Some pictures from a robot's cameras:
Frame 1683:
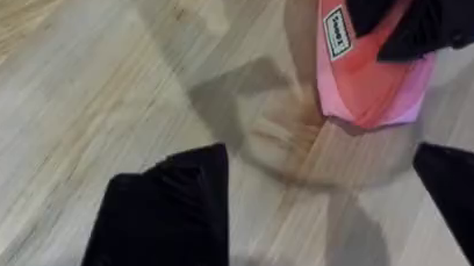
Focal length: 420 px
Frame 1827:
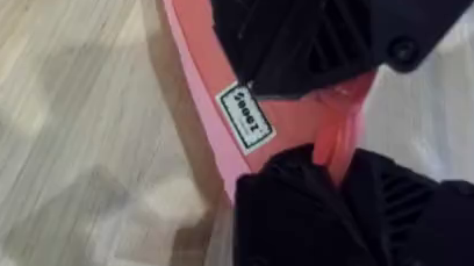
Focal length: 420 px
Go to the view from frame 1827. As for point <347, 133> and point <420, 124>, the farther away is point <420, 124>.
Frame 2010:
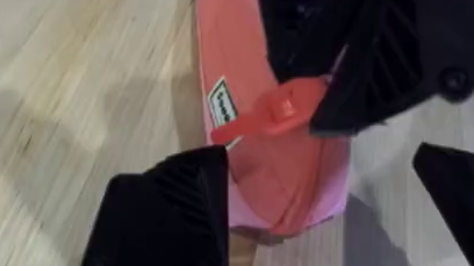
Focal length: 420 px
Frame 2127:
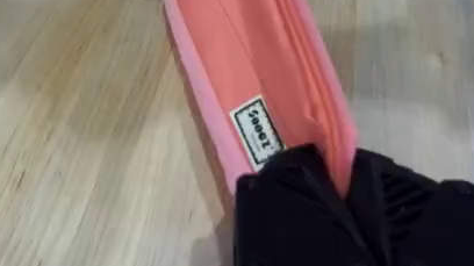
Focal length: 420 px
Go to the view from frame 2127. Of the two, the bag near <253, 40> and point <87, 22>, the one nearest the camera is the bag near <253, 40>.
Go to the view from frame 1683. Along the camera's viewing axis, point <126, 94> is 0.315 metres out.
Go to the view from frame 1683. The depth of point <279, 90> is 0.335 metres.
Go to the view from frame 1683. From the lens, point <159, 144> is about 0.306 metres away.
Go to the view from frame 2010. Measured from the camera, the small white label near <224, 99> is 0.236 metres away.
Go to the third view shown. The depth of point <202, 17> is 0.274 metres.
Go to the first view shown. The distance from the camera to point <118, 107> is 0.311 metres.
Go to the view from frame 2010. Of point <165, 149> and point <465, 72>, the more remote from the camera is point <165, 149>.
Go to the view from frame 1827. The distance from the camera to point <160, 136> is 0.250 metres.
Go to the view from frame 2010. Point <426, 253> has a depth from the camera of 0.267 metres.
